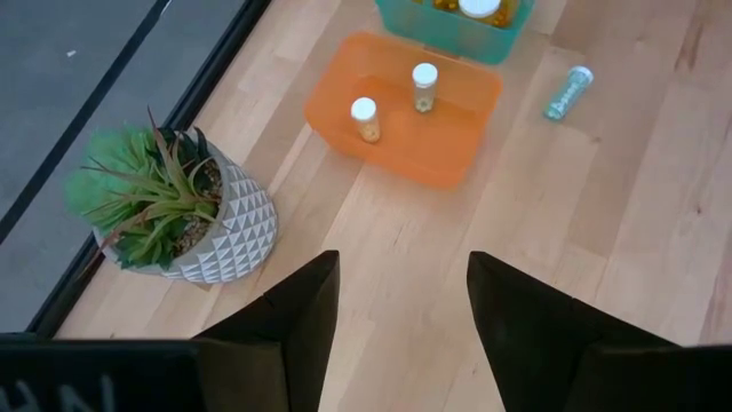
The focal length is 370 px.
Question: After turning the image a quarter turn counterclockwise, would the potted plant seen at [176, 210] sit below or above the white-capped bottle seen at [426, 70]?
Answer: Below

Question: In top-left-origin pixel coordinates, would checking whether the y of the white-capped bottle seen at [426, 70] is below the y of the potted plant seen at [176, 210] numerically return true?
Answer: Yes

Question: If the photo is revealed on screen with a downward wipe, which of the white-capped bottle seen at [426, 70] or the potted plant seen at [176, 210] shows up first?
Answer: The white-capped bottle

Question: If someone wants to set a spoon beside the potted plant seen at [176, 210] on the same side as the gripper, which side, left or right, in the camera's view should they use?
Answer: Right

